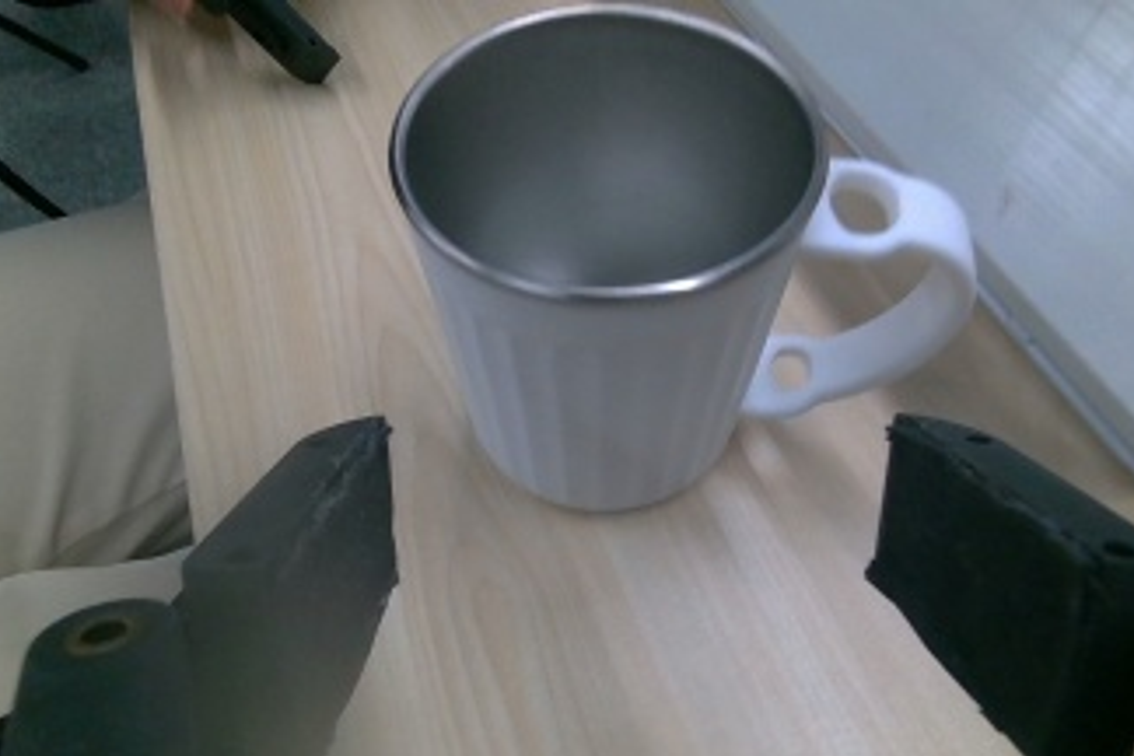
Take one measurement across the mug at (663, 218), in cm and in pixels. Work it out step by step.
Real size ≈ 8.4 cm
Opposite edges: (445, 332), (824, 135)
Size in the image = √((824 - 445)² + (332 - 135)²) = 427 px
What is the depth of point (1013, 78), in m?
0.283
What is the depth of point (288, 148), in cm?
30.1
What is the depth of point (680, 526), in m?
0.214
